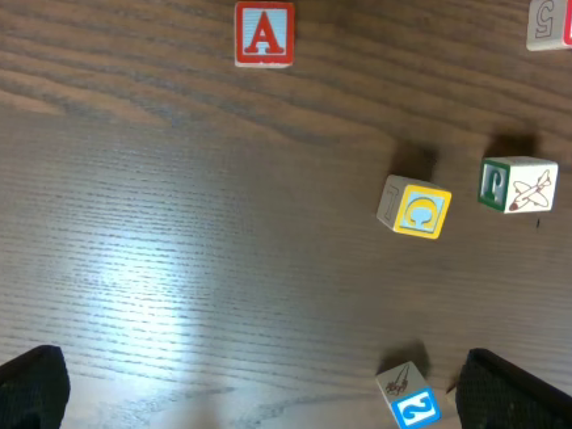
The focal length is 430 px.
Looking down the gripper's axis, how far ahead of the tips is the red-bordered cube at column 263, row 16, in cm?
16.5 centimetres.
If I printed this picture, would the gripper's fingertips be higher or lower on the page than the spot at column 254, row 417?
Higher.
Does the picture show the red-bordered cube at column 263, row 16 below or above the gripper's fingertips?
Above.
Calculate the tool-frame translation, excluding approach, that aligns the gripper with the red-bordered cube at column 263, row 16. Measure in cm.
Right: 0.2 centimetres; up: 6.9 centimetres.
